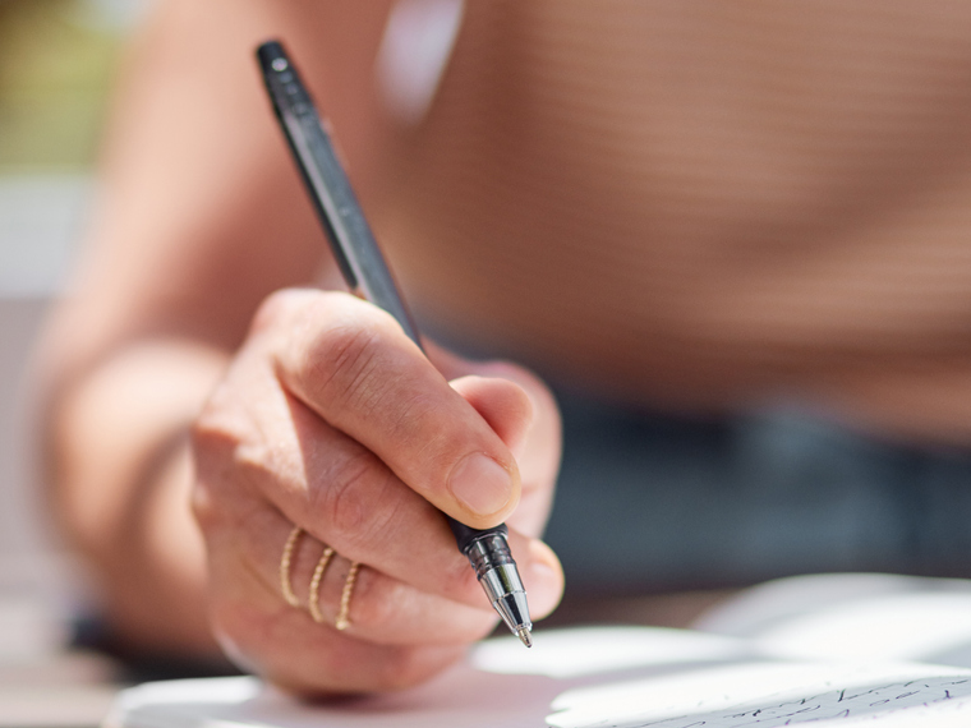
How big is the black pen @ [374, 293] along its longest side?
0.138 m
